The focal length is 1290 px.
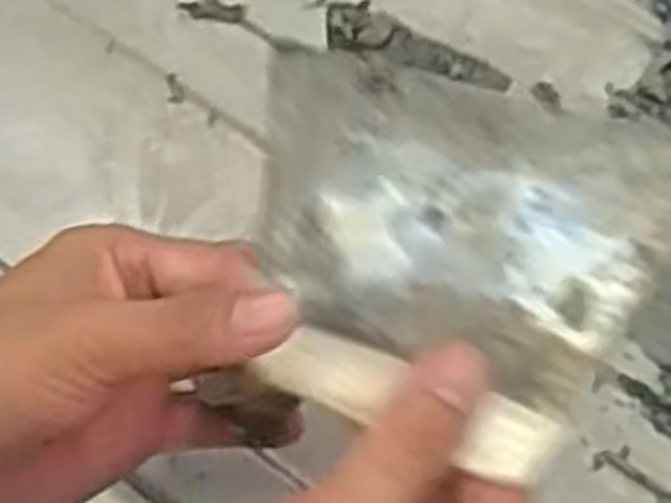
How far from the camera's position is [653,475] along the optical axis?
0.509 m

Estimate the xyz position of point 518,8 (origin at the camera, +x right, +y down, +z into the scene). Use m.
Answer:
(0.083, -0.111, 0.590)

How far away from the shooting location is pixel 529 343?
1.147ft

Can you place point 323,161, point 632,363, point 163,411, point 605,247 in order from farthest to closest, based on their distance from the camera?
point 632,363
point 163,411
point 323,161
point 605,247

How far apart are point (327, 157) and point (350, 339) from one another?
5.4cm

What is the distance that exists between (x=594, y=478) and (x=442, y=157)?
194mm

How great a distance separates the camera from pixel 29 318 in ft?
1.176

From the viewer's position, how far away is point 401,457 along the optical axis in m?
0.342

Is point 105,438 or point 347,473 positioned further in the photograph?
point 105,438

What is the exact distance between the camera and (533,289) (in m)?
0.350

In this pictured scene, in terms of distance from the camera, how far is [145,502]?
1.684 ft

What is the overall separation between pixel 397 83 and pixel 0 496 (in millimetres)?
167

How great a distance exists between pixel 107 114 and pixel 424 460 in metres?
0.278

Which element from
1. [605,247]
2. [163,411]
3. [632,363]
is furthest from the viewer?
[632,363]

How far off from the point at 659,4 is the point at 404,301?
11.15 inches

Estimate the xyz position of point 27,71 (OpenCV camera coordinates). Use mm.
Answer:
(-138, -81, 569)

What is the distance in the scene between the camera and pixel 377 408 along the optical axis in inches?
13.86

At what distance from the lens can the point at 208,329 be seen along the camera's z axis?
13.57 inches

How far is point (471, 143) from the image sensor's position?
0.365 metres

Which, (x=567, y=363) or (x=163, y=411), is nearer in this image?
(x=567, y=363)

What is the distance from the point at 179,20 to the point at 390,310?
0.256 meters

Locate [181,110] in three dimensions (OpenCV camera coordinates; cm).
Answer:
(-6.8, -6.2, 56.3)

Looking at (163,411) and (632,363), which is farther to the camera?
(632,363)
